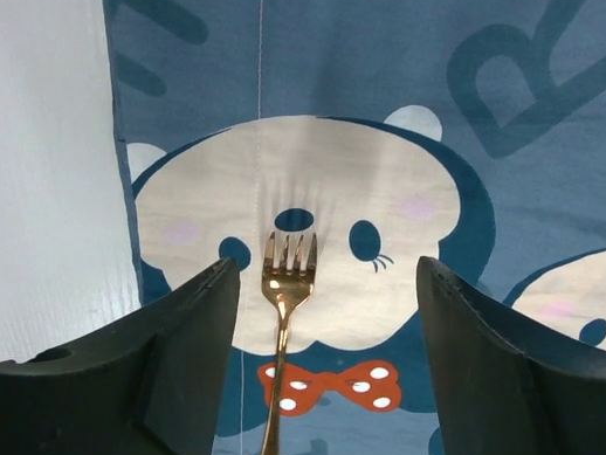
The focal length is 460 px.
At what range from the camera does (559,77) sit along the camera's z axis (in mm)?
151

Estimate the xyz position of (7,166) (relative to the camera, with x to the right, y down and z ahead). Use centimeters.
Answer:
(-11.6, -2.4, 18.2)

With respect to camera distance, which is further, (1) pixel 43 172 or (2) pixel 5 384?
(1) pixel 43 172

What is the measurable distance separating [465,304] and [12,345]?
0.24 m

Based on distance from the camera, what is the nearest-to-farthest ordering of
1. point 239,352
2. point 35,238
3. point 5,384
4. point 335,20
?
point 5,384
point 335,20
point 35,238
point 239,352

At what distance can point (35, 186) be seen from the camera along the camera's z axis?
18.7 cm

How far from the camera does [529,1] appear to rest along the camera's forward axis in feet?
0.45

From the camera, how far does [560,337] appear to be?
83 mm

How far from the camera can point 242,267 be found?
20.4cm

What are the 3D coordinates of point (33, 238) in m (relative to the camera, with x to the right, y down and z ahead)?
(-0.117, 0.004, 0.203)

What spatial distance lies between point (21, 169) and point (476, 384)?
18.1cm

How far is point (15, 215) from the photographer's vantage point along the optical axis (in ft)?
0.64

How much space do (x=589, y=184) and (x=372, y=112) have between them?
3.61 inches

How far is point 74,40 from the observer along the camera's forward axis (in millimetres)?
152

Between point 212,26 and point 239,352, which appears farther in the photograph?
point 239,352

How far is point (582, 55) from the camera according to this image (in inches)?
5.75

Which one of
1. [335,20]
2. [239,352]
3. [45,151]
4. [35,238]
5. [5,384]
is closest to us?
[5,384]

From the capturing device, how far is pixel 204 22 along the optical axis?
146 millimetres

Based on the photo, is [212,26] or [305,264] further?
[305,264]

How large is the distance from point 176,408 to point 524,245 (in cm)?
15.8

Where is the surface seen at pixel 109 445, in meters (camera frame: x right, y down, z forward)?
(-0.028, 0.031, 0.068)

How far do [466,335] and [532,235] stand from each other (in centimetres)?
11.5

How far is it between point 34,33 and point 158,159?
0.06 meters
